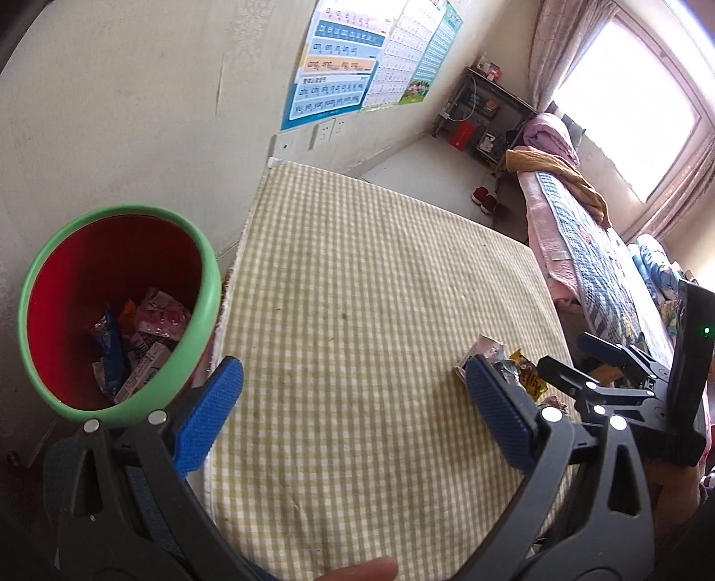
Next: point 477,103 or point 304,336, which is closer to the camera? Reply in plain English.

Point 304,336.

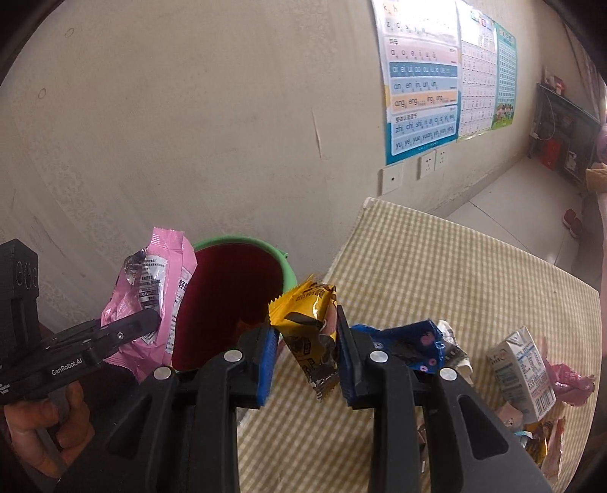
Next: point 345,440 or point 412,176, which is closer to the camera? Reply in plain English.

Point 345,440.

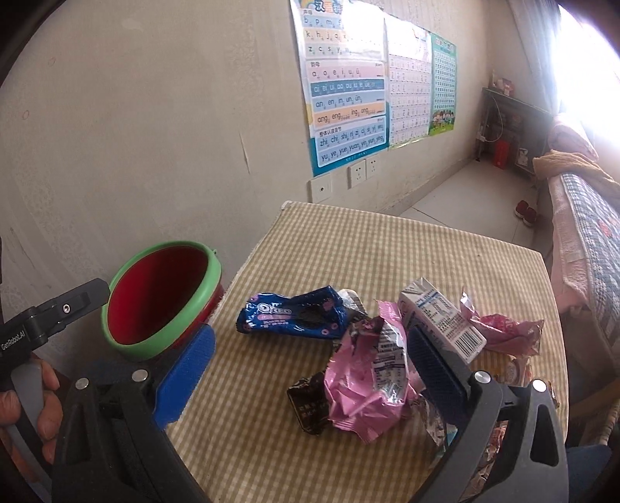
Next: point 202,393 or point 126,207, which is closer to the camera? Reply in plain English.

Point 202,393.

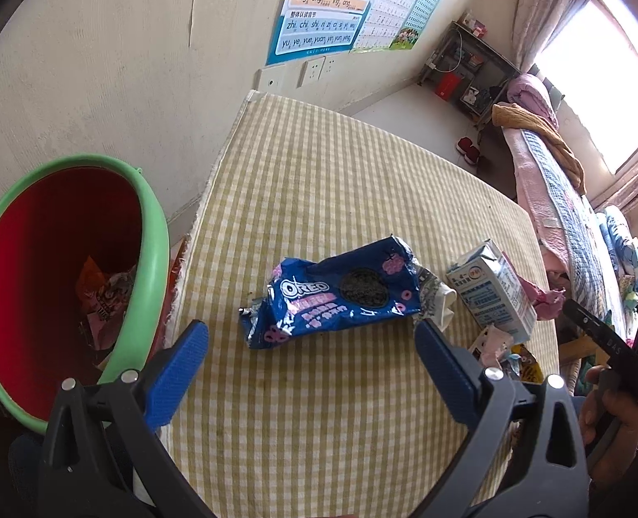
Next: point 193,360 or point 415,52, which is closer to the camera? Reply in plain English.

Point 193,360.

